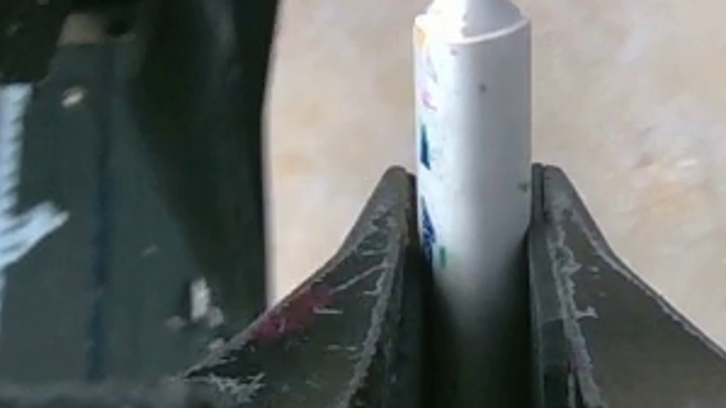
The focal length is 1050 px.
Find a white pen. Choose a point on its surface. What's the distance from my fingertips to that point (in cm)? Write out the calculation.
Where the fingertips would meet: pixel (486, 196), depth ≈ 14.9 cm
White pen: pixel (467, 30), depth ≈ 10.6 cm
Forward = object depth − fingertip depth = 10.6 − 14.9 = -4.3 cm
Right of the fingertips ≈ -0.1 cm
Down from the fingertips ≈ -2.3 cm
Straight-line distance = √(forward² + right² + down²) = √((-4.3)² + (-0.1)² + (-2.3)²) = 4.9 cm
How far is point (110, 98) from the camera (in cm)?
50.6
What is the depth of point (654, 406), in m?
0.07
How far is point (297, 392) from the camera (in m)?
0.07
